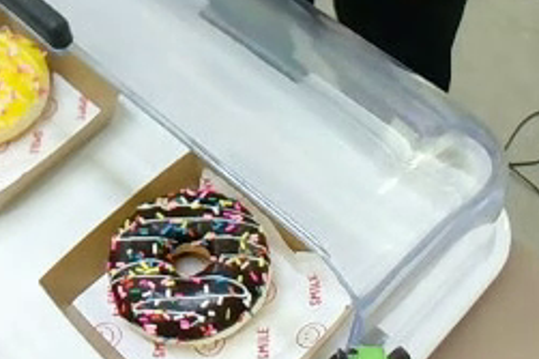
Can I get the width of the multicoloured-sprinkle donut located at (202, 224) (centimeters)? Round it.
9
